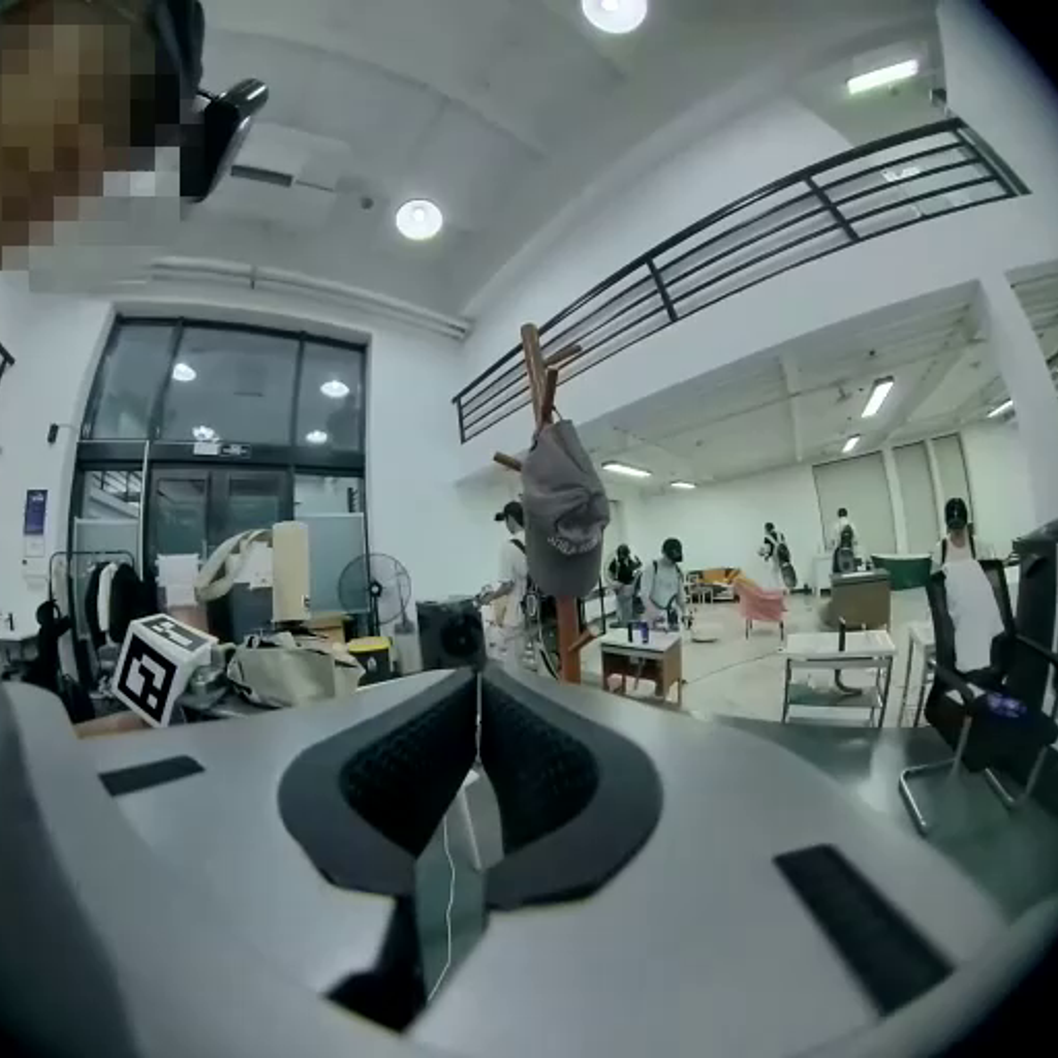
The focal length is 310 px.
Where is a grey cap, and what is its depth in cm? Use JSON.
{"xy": [567, 505], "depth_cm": 38.0}
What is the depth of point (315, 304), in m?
3.334
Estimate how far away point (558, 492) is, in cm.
38.6
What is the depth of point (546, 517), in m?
0.383
